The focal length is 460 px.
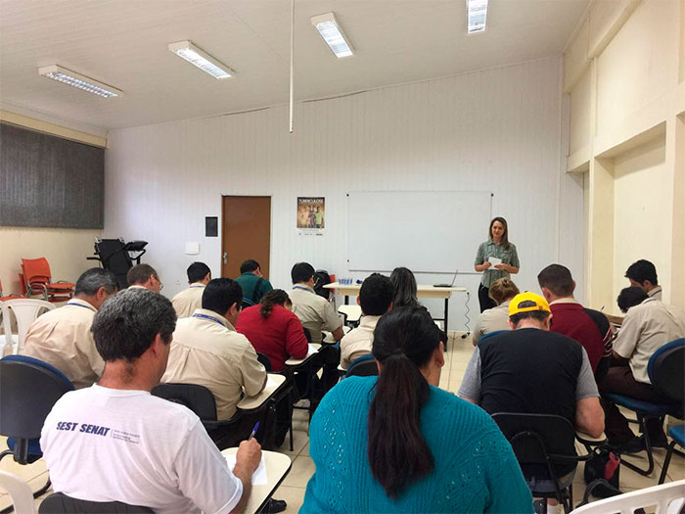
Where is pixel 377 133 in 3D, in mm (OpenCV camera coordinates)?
(585, -2076, 7676)

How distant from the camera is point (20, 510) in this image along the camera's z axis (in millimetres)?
1287

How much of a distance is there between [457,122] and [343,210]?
7.67ft

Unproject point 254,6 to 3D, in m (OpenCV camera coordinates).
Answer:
(-0.91, -2.60, 4.73)

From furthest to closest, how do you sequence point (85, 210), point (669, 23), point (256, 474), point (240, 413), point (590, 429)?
point (85, 210), point (669, 23), point (240, 413), point (590, 429), point (256, 474)

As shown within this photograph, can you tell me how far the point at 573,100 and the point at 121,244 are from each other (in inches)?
312

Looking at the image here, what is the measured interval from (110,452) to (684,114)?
13.8ft

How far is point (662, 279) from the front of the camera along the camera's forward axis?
3.82m

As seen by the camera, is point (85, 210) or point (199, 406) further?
point (85, 210)

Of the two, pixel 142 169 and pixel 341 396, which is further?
pixel 142 169

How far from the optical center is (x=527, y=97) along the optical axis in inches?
279

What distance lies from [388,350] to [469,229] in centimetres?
647

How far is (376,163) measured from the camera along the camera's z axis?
7691 mm

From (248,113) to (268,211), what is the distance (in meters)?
1.84

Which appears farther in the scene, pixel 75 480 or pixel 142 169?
pixel 142 169

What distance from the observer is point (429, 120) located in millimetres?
7465

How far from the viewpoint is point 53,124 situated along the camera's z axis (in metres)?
7.78

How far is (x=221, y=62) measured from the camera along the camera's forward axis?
6074 millimetres

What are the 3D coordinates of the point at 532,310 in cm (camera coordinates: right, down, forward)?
(84, 24, 200)

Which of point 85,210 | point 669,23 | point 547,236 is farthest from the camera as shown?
point 85,210

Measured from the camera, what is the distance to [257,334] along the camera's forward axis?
308 centimetres

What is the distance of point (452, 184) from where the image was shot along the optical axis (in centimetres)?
739

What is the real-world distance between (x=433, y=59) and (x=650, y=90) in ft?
10.7
